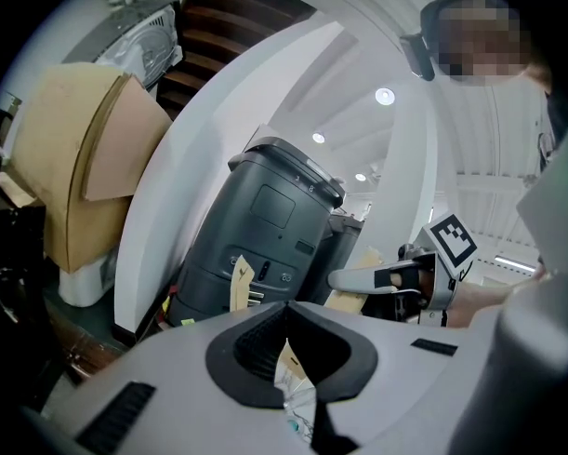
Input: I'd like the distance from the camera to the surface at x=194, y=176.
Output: 0.496 meters
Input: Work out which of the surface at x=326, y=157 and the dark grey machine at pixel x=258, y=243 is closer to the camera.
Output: The dark grey machine at pixel x=258, y=243
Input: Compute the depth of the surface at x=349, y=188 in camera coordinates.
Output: 6.602 meters
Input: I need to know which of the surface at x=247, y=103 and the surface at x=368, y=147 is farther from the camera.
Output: The surface at x=368, y=147
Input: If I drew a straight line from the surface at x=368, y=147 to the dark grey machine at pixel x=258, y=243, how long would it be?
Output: 6.229 meters
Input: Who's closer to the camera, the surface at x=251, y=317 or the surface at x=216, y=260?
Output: The surface at x=251, y=317
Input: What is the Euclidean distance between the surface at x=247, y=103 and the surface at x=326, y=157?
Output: 5.991 meters
